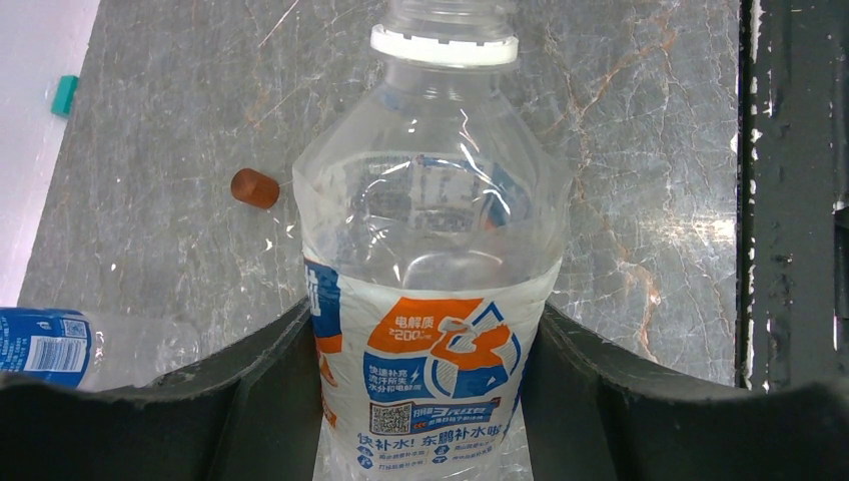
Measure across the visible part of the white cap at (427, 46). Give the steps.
True size ≈ 2.9 cm
Opposite edges: (370, 41), (517, 54)
Size in the image = √((517 − 370)² + (54 − 41)²) = 148 px
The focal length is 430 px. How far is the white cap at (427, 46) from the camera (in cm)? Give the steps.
Distance = focal length × true size ÷ size in the image = 430 × 2.9 ÷ 148 = 8.4 cm
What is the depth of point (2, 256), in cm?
50.6
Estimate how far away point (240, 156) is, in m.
0.41
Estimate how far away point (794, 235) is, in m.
0.25
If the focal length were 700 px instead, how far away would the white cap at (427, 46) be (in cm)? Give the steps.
Distance = focal length × true size ÷ size in the image = 700 × 2.9 ÷ 148 = 13.7 cm
